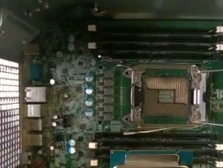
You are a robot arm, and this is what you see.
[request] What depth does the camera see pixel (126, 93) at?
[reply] It's about 346 millimetres away.
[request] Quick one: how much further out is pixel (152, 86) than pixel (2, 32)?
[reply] Pixel (152, 86) is 108 millimetres farther back.
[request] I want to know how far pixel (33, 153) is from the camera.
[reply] I'd estimate 337 millimetres.
